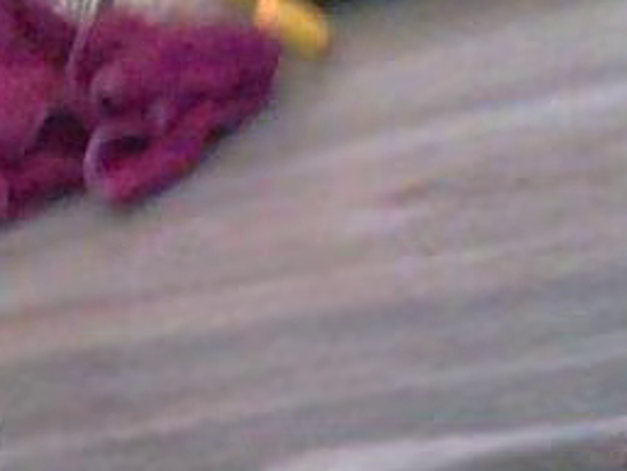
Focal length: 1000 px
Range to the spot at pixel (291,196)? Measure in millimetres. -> 294 millimeters
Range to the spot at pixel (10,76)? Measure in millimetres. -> 362 millimeters
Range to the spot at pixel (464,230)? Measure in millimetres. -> 248 millimeters
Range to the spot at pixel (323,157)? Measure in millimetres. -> 315 millimeters
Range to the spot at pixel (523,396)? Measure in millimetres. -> 185 millimeters
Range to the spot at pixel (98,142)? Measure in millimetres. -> 326 millimeters
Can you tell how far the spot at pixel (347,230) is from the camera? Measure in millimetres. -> 265 millimeters
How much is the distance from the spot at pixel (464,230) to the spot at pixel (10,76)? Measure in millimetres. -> 194 millimeters
